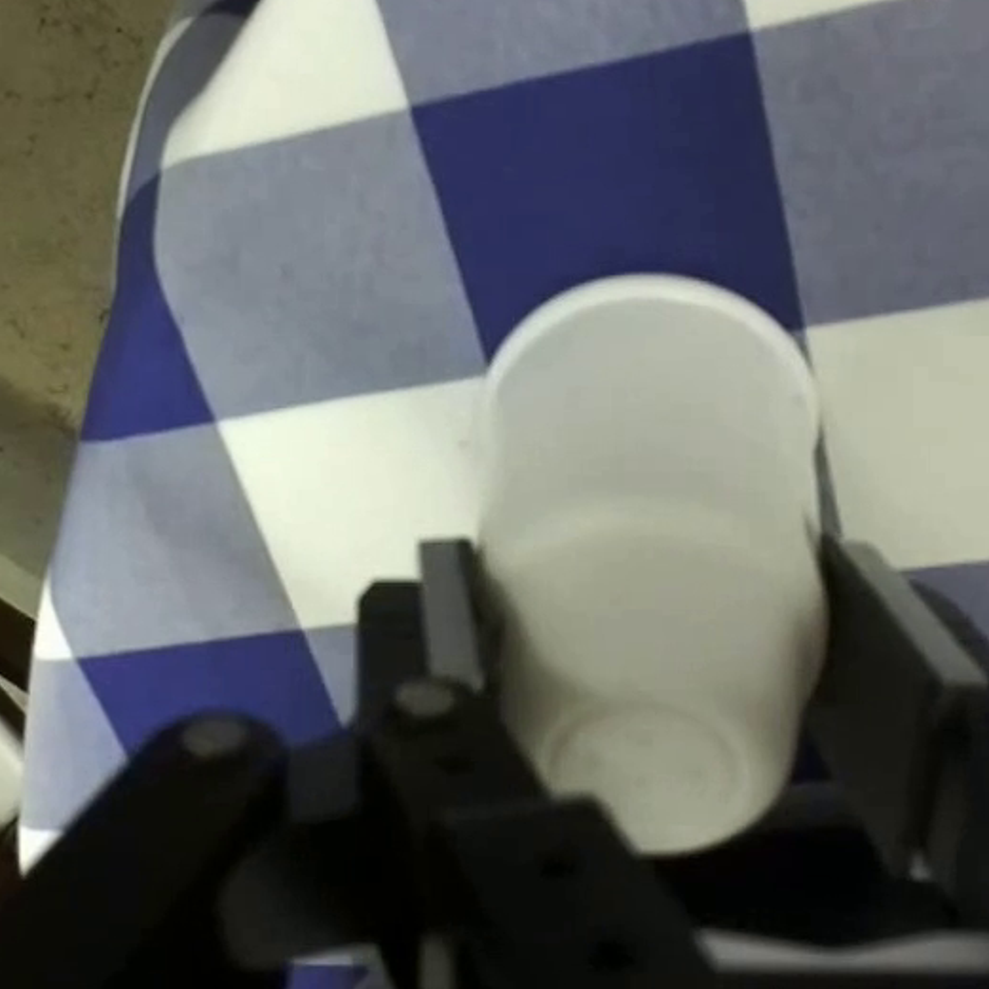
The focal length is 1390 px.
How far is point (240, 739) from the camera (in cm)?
11.7
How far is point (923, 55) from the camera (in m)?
0.17
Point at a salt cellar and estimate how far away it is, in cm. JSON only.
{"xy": [657, 530], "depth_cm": 15.4}
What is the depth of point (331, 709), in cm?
24.0
